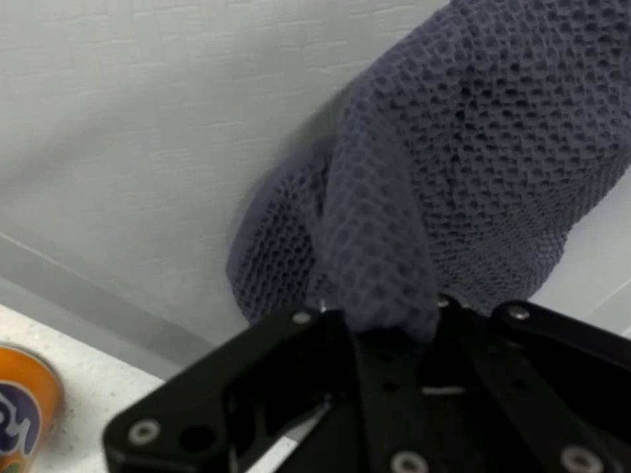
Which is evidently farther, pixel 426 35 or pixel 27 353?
pixel 27 353

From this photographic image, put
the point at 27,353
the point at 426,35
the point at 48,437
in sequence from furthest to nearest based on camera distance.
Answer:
the point at 48,437, the point at 27,353, the point at 426,35

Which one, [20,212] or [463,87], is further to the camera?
[20,212]

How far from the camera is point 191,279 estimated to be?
0.214 metres

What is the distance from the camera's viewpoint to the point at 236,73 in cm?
17.3

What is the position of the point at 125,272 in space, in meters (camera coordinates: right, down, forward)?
(-0.084, 0.016, 0.208)

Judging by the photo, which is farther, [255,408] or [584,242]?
[584,242]

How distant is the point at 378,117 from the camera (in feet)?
0.468

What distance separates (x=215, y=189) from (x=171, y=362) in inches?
3.53

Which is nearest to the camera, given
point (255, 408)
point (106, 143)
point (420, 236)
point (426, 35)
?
point (255, 408)

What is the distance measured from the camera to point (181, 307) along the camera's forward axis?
8.70 inches

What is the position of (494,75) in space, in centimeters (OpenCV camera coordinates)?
(5.7, -5.1, 15.6)

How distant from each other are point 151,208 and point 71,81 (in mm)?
56

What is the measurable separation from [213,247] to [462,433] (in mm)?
143

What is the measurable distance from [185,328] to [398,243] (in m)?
0.142

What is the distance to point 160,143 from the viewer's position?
182 millimetres

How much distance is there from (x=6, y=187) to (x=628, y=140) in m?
0.230

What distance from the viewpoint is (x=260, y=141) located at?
7.37 inches

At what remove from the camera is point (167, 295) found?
0.217m

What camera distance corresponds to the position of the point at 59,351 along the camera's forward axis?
227 millimetres

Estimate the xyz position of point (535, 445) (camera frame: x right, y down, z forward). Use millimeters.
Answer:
(33, 32, 75)

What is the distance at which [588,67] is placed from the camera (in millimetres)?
163

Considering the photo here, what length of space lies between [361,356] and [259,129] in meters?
0.112
